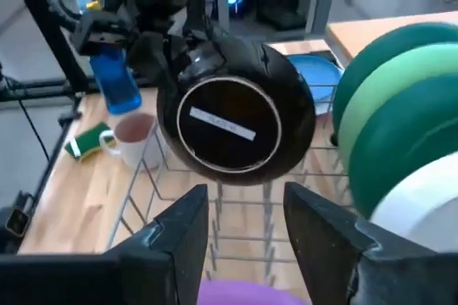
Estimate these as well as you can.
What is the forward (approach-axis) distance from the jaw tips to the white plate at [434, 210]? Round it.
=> 14 centimetres
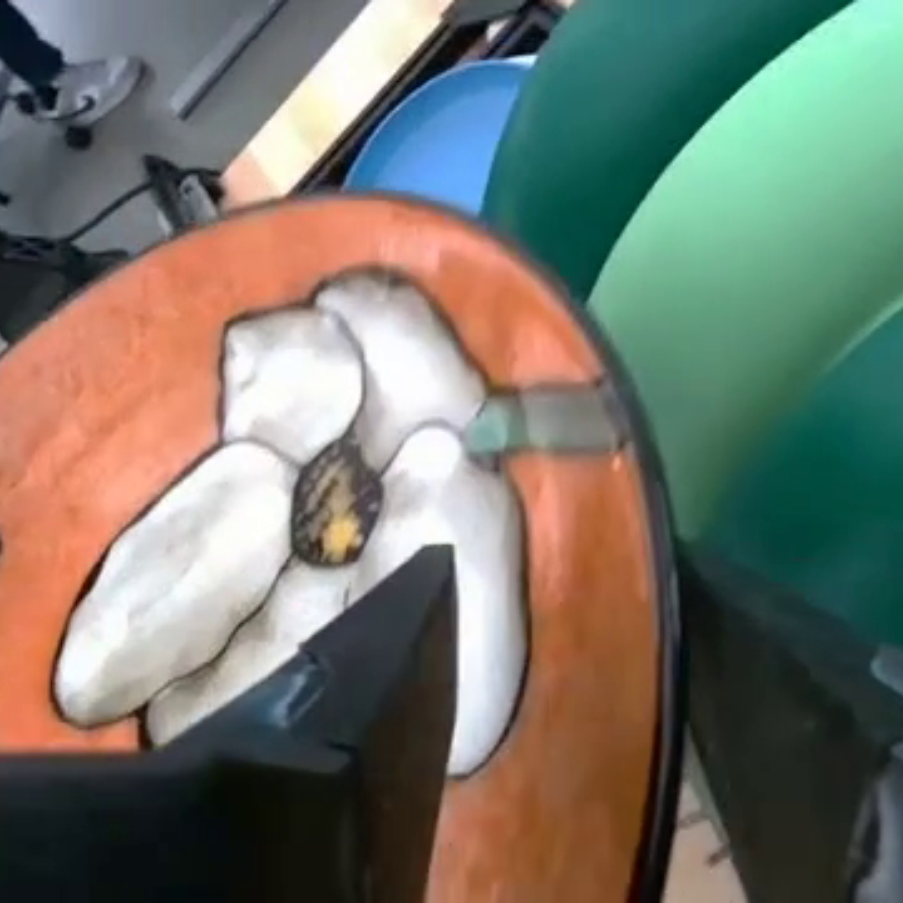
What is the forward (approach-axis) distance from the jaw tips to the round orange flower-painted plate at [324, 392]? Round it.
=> 5 centimetres
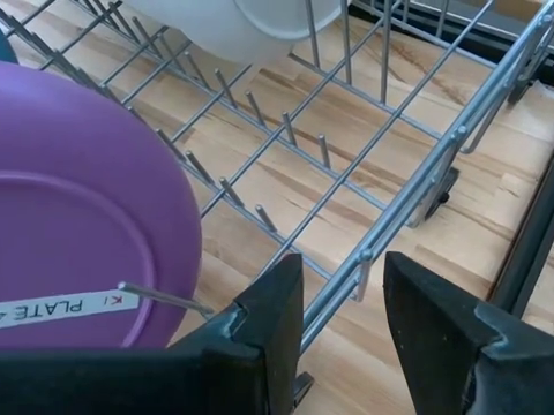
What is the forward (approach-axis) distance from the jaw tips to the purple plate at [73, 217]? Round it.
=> 5 centimetres
